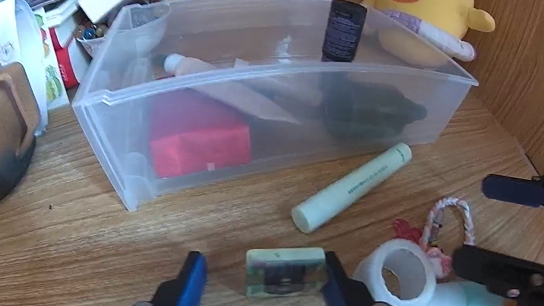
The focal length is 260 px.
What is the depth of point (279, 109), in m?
0.120
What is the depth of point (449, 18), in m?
0.206
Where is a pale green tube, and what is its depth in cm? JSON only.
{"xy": [353, 187], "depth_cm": 14.5}
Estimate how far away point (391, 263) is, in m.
0.120
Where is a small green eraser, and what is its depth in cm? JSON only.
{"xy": [285, 273], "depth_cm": 10.6}
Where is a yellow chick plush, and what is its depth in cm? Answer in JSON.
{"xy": [426, 9], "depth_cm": 21.4}
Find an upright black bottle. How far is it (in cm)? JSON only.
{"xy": [343, 30], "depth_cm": 14.7}
